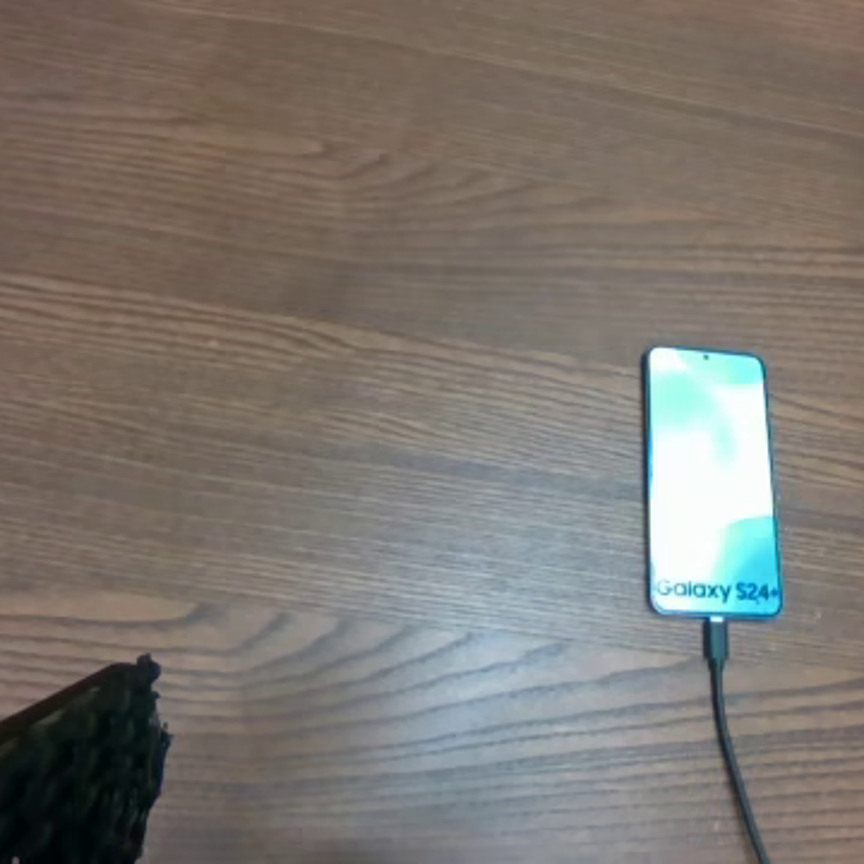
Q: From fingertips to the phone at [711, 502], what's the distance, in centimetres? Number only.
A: 36.6
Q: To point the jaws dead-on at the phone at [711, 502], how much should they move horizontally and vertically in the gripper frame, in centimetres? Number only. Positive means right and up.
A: (10.1, -16.0)
